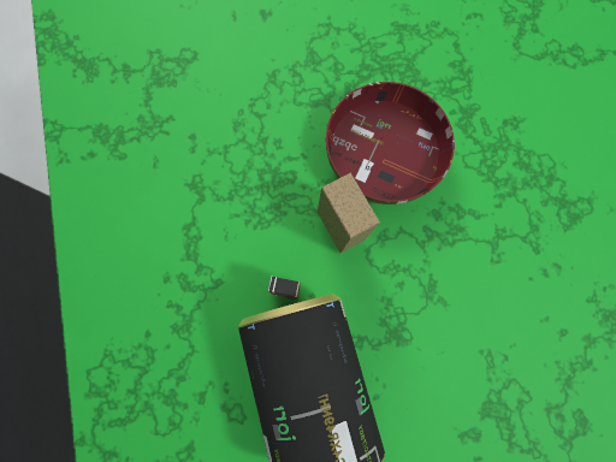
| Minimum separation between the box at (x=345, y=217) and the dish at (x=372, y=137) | 0.5 centimetres |
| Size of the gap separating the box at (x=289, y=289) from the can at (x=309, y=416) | 0.4 centimetres |
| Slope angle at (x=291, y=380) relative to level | 13° |
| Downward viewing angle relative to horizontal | 78° |
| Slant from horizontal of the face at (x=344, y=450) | 18° |
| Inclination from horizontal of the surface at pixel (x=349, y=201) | 0° |
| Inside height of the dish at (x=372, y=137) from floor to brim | 2.1 centimetres |
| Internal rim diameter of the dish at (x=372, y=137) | 10.1 centimetres |
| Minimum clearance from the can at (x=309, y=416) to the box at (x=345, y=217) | 3.6 centimetres |
